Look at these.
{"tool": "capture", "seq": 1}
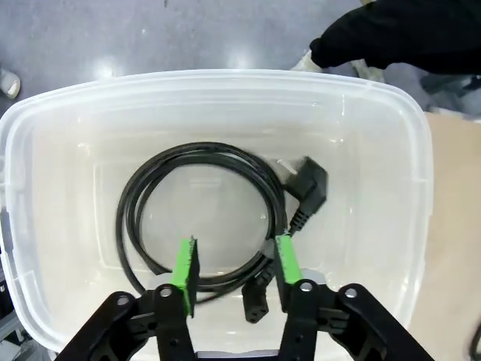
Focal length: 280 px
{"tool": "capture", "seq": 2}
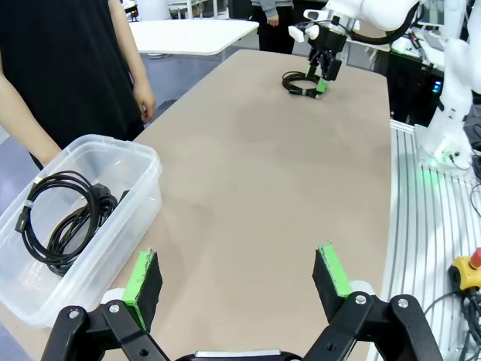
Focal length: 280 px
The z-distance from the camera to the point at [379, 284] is 38.2 cm.
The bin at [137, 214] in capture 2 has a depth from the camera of 41.2 cm.
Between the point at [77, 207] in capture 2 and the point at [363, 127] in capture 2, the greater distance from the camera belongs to the point at [363, 127] in capture 2.
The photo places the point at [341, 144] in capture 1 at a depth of 25.9 cm.
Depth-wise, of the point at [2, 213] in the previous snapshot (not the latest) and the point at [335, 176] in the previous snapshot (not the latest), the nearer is the point at [2, 213] in the previous snapshot (not the latest).
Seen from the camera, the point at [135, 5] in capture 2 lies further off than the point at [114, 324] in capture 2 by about 320.5 cm.
